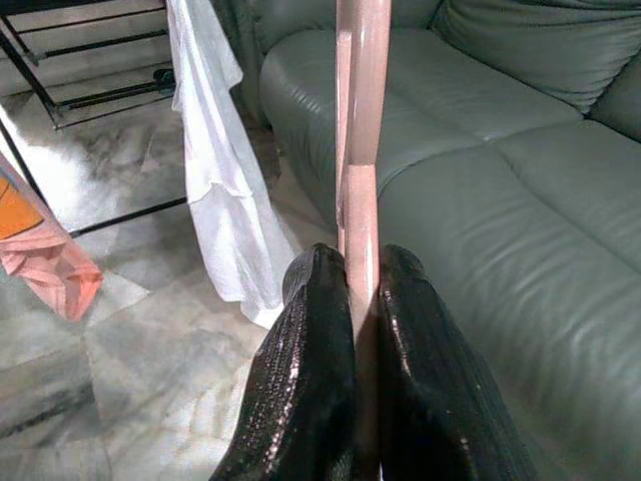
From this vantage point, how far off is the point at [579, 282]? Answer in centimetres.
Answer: Approx. 49.8 cm
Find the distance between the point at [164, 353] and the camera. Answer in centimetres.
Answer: Approx. 93.1 cm
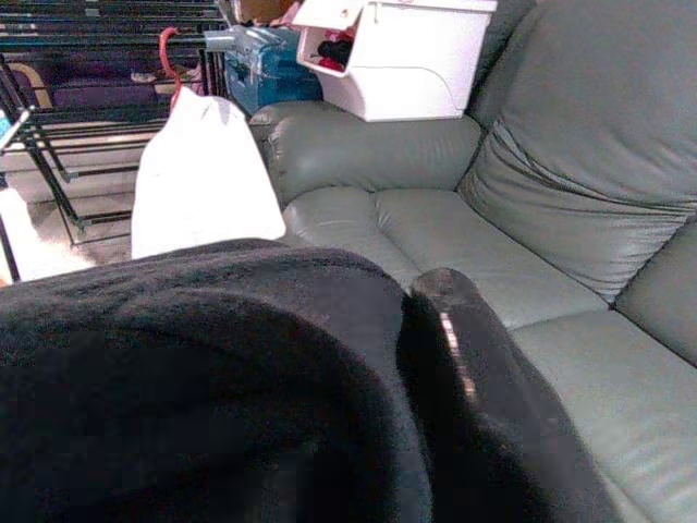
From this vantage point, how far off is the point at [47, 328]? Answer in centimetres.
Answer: Approx. 6.8 cm
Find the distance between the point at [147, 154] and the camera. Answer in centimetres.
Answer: Approx. 57.7 cm
